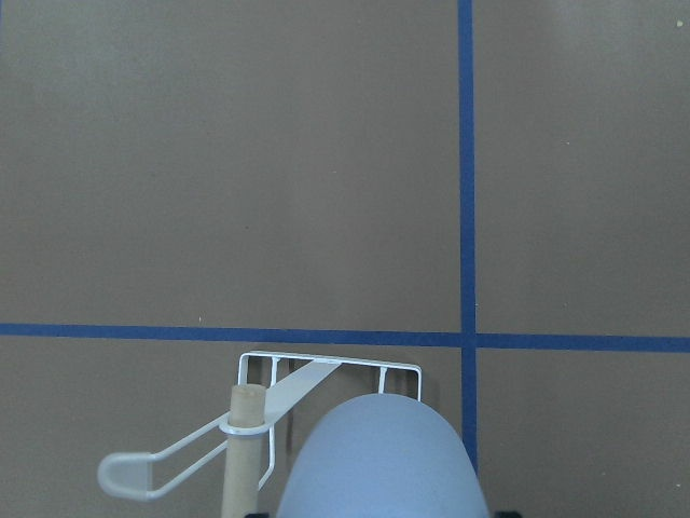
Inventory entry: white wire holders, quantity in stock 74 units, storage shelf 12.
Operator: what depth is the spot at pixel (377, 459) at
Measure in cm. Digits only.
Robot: 14
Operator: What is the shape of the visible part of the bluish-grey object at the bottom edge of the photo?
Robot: A rounded dome
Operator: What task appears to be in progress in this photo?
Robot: Manipulating a rod and a wire holder
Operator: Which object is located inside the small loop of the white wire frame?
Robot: A wooden rod is inside the loop of the white wire frame.
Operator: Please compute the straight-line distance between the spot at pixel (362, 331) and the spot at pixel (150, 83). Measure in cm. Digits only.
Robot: 26
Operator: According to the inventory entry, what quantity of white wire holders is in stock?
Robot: 74 units
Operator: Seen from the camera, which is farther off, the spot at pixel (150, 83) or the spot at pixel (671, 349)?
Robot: spot at pixel (150, 83)
